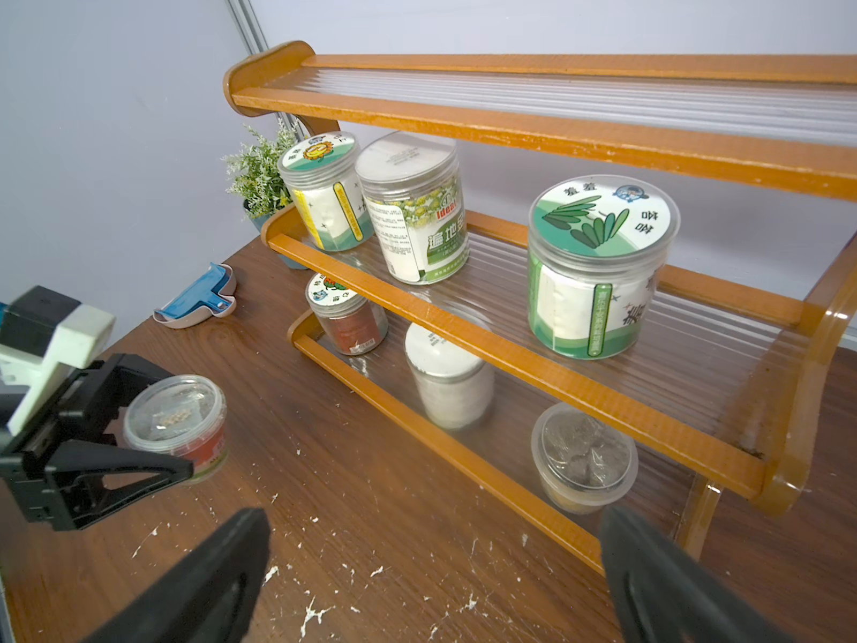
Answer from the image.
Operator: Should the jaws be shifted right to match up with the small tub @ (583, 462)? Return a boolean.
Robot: True
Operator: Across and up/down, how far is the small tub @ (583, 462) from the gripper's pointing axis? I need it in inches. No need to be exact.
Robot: 5 to the right, 5 down
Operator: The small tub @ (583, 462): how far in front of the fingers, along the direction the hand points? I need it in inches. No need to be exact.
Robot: 6
